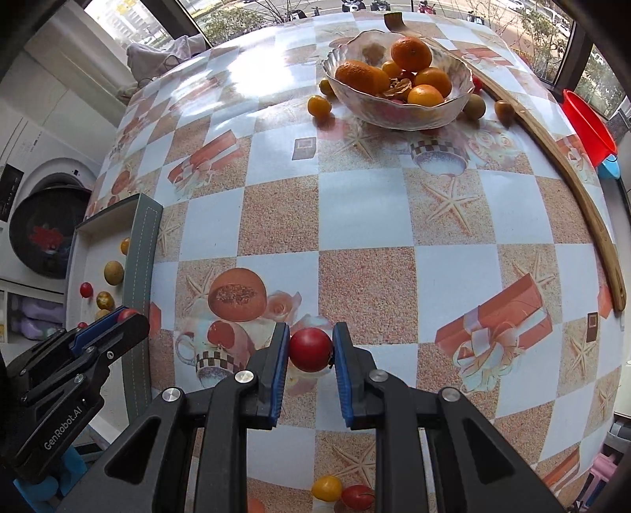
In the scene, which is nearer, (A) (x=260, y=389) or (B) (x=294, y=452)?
(A) (x=260, y=389)

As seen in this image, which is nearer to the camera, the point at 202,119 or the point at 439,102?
the point at 439,102

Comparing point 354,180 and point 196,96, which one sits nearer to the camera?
point 354,180

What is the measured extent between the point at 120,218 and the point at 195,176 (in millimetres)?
124

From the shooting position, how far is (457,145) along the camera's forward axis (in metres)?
0.156

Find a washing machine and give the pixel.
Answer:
(44,233)

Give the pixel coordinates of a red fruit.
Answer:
(358, 498)

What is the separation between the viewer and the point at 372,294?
153 millimetres

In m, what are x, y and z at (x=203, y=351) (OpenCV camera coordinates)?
(-0.086, 0.067, 0.177)

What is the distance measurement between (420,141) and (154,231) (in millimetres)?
267

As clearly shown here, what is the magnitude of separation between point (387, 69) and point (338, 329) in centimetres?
23.6

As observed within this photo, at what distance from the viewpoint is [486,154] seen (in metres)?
0.147

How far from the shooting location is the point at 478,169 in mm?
148

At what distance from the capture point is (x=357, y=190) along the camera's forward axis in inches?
6.72

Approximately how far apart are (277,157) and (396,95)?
4.66 inches

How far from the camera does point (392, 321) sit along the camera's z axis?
0.480 ft

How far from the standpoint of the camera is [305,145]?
19.2cm

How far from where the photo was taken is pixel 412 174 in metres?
0.162

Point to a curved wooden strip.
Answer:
(591, 221)

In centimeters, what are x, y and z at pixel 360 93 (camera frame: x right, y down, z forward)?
(3.5, -12.0, 13.0)
